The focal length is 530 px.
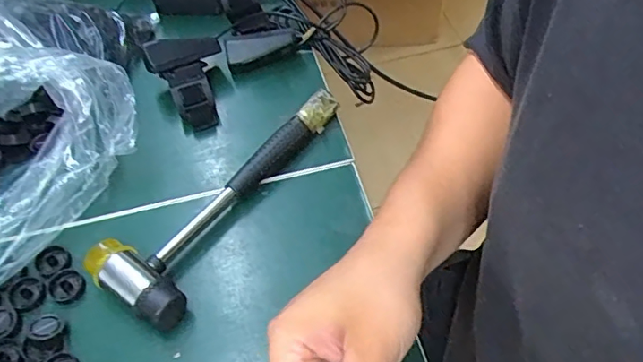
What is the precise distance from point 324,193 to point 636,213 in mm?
268

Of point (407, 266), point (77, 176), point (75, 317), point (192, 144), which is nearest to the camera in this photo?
point (407, 266)

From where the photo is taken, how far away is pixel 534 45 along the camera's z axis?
0.926 feet

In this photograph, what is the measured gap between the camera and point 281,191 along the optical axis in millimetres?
452

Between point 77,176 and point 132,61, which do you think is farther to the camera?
point 132,61

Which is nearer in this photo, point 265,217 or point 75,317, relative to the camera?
point 75,317

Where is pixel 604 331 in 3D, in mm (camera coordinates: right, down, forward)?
(126, 67, 234)

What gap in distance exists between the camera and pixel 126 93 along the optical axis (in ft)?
1.426

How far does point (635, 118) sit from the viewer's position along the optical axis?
8.18 inches

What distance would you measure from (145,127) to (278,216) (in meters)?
0.158

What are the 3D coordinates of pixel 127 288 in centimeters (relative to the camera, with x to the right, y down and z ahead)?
(-13.6, 7.6, 36.9)

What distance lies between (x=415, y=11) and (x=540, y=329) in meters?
1.235

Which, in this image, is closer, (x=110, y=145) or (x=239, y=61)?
(x=110, y=145)

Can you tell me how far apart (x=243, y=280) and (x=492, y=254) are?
188 millimetres

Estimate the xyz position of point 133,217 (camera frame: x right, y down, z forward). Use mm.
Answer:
(-158, 30, 442)

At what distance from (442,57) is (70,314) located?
1.484m

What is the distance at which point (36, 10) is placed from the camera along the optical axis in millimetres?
511

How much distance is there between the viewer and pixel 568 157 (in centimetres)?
24.1

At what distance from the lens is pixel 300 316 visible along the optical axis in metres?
0.277

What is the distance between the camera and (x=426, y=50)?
1.630 meters

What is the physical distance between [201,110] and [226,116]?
0.026 m

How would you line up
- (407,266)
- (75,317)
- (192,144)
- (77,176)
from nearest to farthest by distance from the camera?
(407,266)
(75,317)
(77,176)
(192,144)

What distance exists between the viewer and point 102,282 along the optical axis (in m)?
0.383
